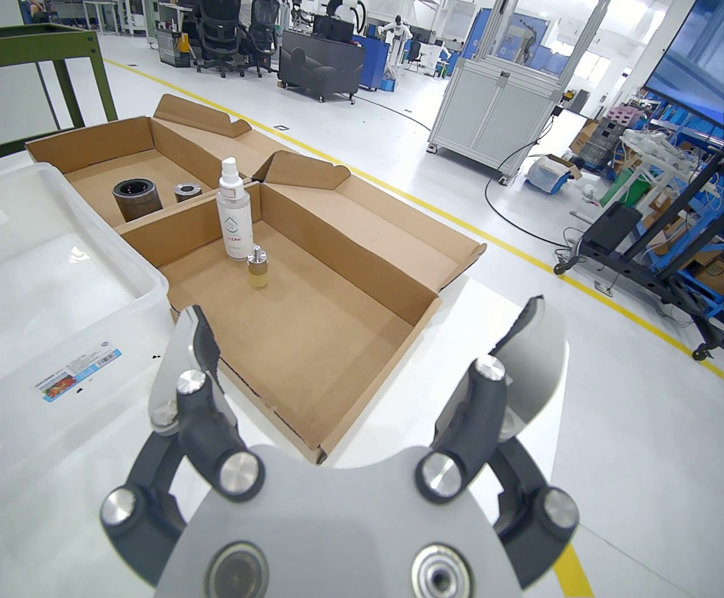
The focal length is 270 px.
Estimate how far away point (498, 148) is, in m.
2.481
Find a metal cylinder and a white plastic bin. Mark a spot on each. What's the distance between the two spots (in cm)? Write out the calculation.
Metal cylinder: at (137, 196), depth ≈ 34.5 cm
White plastic bin: at (97, 347), depth ≈ 20.9 cm
Gap across the image ≈ 18.6 cm
Depth gap = 34.5 - 20.9 = 13.6 cm
Distance = sqrt(gap across the image^2 + depth gap^2) = sqrt(18.6^2 + 13.6^2) = 23.0 cm
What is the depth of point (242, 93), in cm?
302.0
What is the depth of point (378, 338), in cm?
35.7
